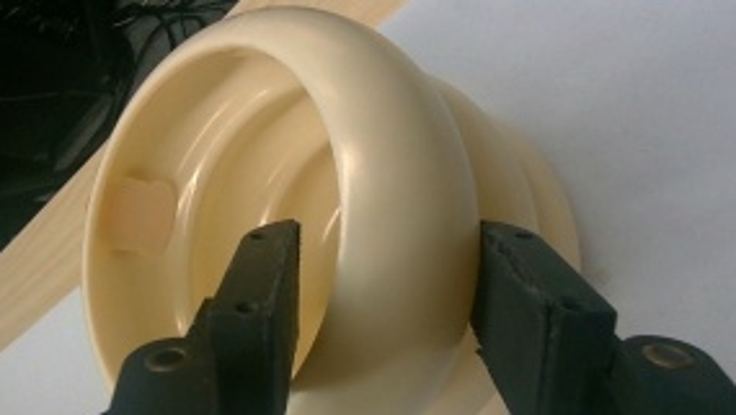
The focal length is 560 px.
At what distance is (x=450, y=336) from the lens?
0.093 meters

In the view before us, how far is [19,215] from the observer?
1.373 m

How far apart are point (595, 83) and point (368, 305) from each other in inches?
4.65

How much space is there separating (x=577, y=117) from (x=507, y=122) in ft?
0.071

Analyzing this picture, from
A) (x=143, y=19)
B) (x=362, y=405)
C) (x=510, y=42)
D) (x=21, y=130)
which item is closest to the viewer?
(x=362, y=405)

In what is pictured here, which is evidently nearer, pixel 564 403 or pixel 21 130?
pixel 564 403

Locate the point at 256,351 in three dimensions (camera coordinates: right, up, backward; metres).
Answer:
(-0.014, -0.018, -0.070)

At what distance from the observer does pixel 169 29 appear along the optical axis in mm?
1487

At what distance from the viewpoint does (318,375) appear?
9.0 cm

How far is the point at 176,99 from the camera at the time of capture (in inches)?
5.16

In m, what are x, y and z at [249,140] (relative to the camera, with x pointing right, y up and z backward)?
(-0.033, 0.018, -0.154)

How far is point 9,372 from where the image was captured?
36.2 cm

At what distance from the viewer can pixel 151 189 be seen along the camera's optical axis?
147 millimetres

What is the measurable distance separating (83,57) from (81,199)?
126.9cm

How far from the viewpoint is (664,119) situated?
6.22 inches

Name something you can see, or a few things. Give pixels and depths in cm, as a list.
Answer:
- cup (386, 119): 8.8 cm

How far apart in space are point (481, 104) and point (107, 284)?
130 millimetres

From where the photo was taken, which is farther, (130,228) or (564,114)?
(564,114)
